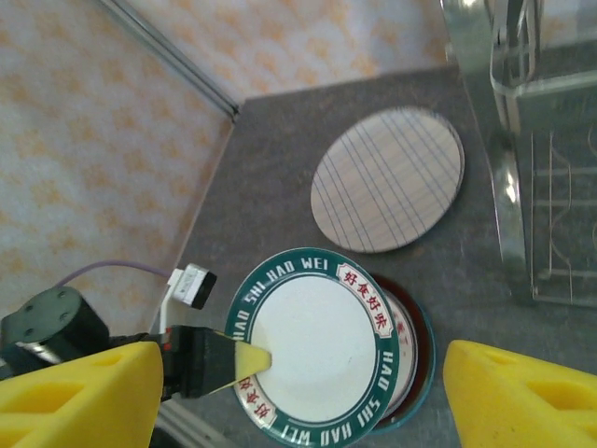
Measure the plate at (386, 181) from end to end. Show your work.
Real size: about 26.1 cm
Edge pixels: (322, 232), (453, 128)
Apparent size = sqrt((453 - 322)^2 + (232 - 128)^2) = 167 px
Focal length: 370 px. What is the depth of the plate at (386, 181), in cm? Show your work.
Distance = focal length * real size / apparent size = 370 * 26.1 / 167 = 57.8 cm
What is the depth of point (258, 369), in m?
0.354
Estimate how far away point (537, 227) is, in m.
0.455
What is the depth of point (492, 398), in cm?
7.2
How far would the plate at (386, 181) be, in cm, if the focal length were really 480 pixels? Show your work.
Distance = focal length * real size / apparent size = 480 * 26.1 / 167 = 75.0 cm
